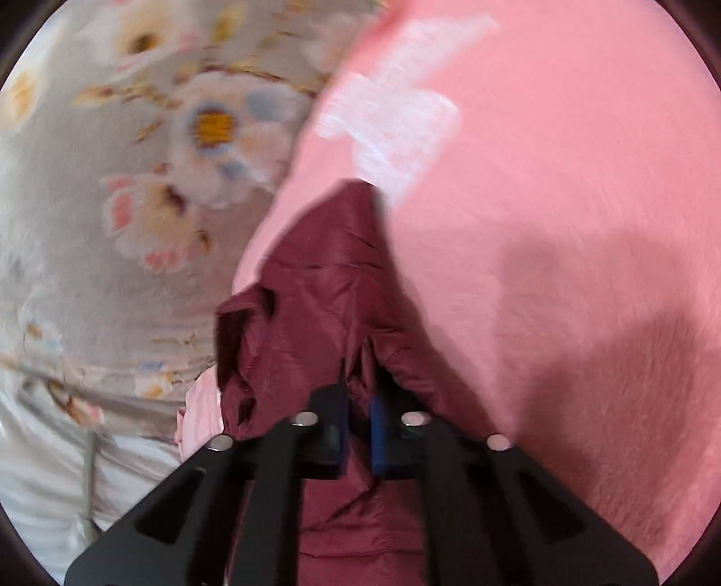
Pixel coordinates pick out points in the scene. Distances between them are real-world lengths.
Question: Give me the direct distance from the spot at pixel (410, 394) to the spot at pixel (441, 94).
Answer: Estimated: 0.185 meters.

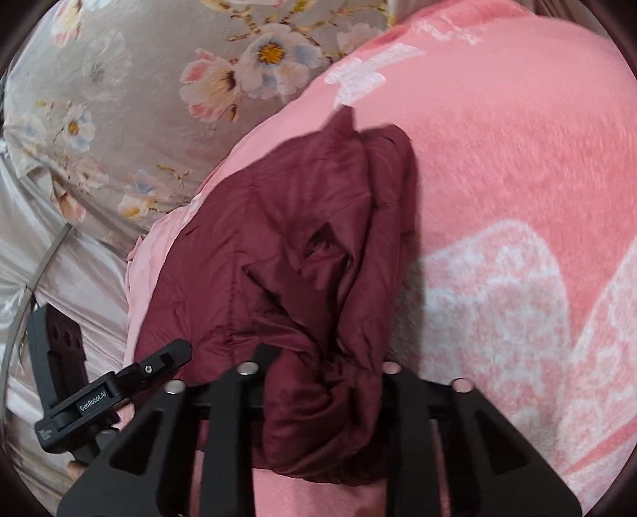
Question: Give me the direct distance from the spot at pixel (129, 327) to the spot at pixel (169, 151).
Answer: Estimated: 0.627 meters.

